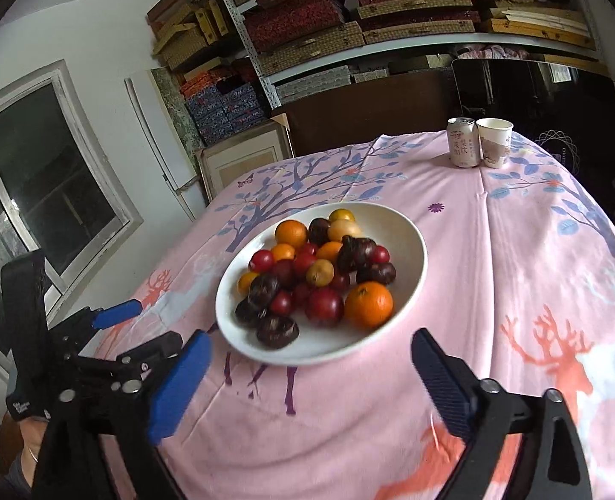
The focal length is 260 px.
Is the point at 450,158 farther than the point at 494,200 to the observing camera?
Yes

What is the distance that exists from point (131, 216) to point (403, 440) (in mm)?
1592

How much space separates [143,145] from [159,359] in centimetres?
155.1

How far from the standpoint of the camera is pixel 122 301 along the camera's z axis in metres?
1.099

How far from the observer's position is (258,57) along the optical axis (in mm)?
1081

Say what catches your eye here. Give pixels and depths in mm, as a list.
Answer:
- paper cup (495, 143): 351 mm
- white plate (412, 242): 283 mm
- drink can (463, 143): 394 mm

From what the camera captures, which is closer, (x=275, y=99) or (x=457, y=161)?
(x=457, y=161)

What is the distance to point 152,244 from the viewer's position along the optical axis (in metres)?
1.314

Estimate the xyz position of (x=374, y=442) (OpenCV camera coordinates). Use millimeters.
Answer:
(52, 148, 158)

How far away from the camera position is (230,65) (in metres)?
1.482

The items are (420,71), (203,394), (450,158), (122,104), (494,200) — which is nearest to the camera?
(203,394)

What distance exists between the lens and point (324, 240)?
1.134 feet

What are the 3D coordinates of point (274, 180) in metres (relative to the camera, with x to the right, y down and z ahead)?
(-0.089, -0.187, 0.682)

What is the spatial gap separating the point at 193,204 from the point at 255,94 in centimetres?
79.7

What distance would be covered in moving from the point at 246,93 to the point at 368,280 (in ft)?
4.866

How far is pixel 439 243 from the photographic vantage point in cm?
30.2

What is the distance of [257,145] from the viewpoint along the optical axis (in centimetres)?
135.3

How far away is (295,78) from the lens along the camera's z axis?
1.184 m
